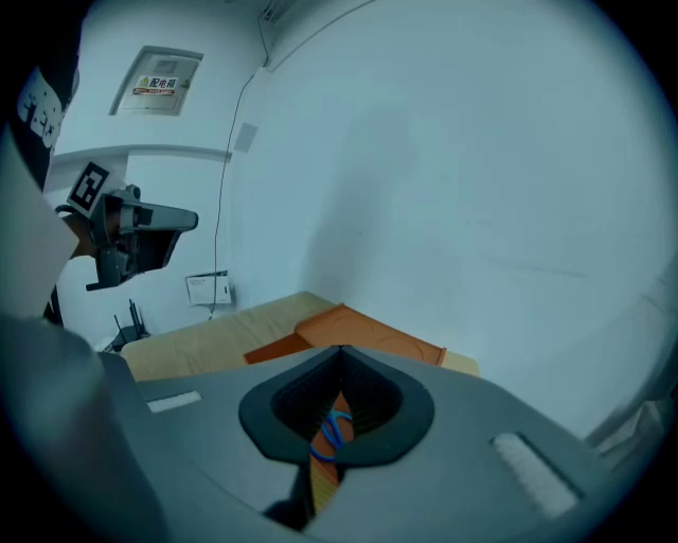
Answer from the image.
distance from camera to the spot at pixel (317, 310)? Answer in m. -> 0.488 m
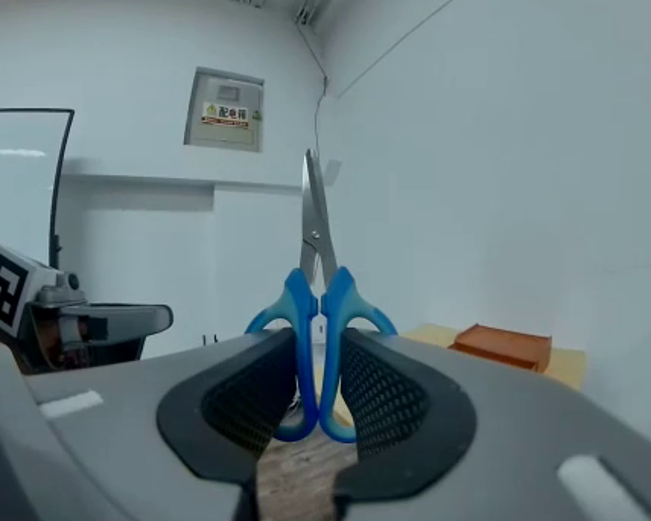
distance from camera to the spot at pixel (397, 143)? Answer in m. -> 0.988 m
